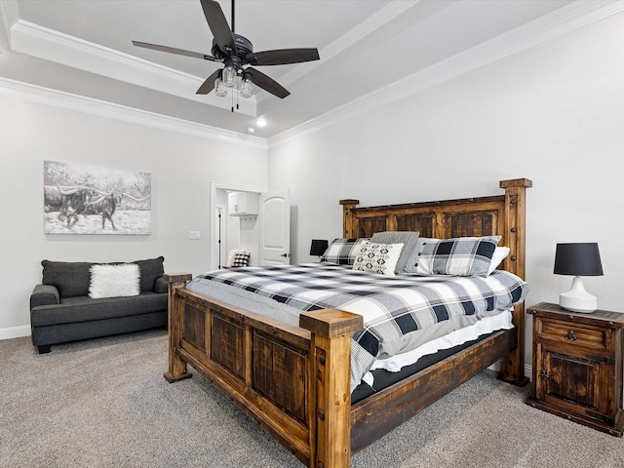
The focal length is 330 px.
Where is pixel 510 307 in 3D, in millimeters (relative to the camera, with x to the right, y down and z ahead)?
(1464, 543, 2461)

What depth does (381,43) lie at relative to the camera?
3.02 m

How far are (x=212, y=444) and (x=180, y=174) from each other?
13.1 feet

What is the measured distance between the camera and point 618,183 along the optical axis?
232 centimetres

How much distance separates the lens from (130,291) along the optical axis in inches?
152

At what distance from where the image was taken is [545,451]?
178 cm

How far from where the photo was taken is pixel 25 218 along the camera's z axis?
3.81 m

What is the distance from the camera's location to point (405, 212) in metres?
3.55

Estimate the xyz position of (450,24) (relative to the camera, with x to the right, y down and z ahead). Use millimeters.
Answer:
(1129, -1699, 2709)

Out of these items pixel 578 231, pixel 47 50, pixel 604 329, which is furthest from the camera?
pixel 47 50

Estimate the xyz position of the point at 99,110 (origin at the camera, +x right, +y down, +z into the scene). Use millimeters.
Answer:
(-2708, -1575, 4258)

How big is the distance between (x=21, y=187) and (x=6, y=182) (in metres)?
0.14

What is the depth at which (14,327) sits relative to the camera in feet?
12.3

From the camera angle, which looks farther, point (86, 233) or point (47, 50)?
point (86, 233)

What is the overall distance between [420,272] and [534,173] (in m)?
1.23

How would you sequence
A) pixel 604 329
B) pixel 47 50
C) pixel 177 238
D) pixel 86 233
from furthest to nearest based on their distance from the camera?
1. pixel 177 238
2. pixel 86 233
3. pixel 47 50
4. pixel 604 329

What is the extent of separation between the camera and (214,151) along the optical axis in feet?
17.4

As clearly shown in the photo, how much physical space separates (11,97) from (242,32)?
9.16 ft

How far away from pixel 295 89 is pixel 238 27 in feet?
3.27

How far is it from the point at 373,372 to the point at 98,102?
4.61m

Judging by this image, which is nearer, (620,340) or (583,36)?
(620,340)

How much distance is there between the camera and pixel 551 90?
104 inches

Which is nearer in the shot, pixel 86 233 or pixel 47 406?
pixel 47 406
